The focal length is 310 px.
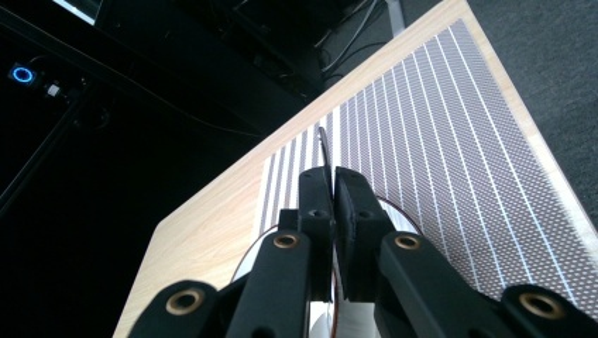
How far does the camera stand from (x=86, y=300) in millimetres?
1129

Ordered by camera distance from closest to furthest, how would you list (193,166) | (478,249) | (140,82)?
(478,249), (140,82), (193,166)

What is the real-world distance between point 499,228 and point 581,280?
0.042 metres

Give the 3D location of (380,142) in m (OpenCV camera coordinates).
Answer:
(0.077, -0.024, 0.290)

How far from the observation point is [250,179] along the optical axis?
477 mm

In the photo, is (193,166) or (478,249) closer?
(478,249)

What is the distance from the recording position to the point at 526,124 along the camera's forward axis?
0.193m

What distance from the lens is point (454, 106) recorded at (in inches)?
9.51

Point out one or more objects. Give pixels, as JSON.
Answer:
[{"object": "thin handle", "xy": [323, 141]}]

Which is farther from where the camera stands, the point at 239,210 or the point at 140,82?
the point at 140,82

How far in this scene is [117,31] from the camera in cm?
135.1

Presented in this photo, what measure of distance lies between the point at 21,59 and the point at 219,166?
954mm

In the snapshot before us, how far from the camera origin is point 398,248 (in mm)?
67

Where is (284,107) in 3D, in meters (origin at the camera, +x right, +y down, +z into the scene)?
(-0.081, -0.345, 1.735)

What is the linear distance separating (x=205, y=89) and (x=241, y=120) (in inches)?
9.93

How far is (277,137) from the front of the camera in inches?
18.77

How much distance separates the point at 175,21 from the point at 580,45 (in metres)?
1.496

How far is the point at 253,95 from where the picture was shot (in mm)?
1652
